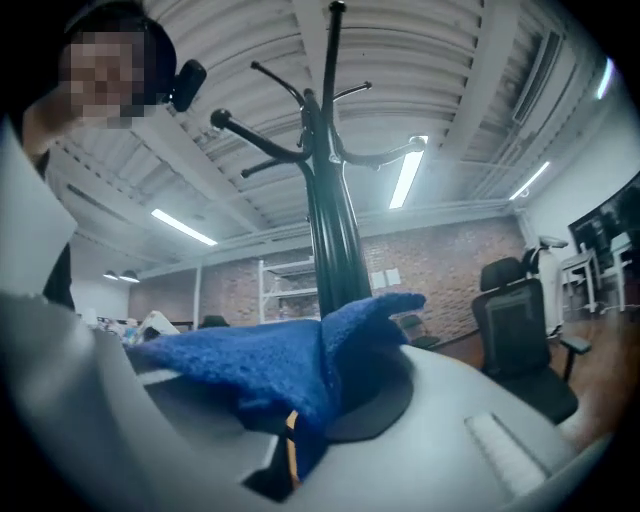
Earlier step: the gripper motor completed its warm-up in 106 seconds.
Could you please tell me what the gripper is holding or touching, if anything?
A blue fuzzy cloth
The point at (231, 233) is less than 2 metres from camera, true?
No.
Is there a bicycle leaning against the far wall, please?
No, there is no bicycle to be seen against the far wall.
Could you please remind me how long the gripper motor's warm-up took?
The gripper motor's warm-up took 106 seconds.
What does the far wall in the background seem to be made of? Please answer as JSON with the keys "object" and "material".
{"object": "far wall", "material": "brick"}
